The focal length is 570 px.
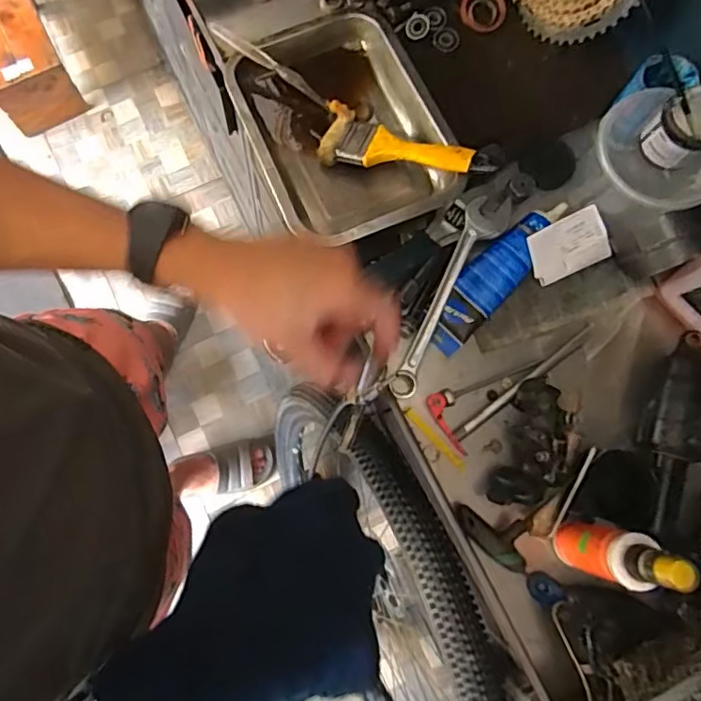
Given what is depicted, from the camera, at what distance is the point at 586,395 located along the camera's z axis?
606mm

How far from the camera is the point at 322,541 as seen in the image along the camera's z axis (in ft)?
1.57

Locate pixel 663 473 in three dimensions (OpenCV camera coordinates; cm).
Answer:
(28.7, 11.2, 56.2)

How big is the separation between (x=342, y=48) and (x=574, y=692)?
70.4 cm

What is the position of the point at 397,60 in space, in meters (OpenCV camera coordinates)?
(0.049, -0.313, 0.603)

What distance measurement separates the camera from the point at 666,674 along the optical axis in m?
0.50

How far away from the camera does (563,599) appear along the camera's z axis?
55.3cm

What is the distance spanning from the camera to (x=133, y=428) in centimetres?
53.1

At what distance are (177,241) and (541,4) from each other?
53.0 centimetres

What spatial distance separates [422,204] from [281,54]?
0.816ft

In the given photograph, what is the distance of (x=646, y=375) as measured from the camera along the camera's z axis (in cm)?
60.7

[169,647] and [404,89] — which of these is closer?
[169,647]

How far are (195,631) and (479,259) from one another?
1.422ft

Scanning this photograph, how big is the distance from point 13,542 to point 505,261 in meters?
0.50

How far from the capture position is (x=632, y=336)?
604 mm

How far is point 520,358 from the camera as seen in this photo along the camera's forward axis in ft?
1.98

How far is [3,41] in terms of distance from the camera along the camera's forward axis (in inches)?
52.53

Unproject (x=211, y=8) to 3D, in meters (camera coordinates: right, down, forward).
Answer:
(-0.168, -0.413, 0.652)

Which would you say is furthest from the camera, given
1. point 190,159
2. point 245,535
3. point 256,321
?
point 190,159

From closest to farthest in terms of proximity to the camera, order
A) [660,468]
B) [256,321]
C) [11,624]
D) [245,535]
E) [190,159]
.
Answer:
[11,624] → [256,321] → [245,535] → [660,468] → [190,159]

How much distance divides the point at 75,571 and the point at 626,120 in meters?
0.64

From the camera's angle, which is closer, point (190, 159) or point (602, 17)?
point (602, 17)

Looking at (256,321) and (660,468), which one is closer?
(256,321)
